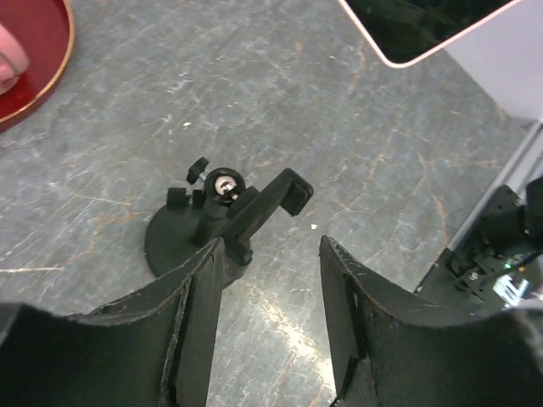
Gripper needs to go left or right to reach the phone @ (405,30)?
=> right
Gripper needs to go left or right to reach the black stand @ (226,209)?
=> left
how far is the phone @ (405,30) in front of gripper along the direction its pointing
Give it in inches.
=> 4.3in
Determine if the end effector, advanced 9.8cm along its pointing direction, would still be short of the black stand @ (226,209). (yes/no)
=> no
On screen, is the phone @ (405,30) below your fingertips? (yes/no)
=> no
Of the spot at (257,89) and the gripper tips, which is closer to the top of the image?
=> the spot at (257,89)
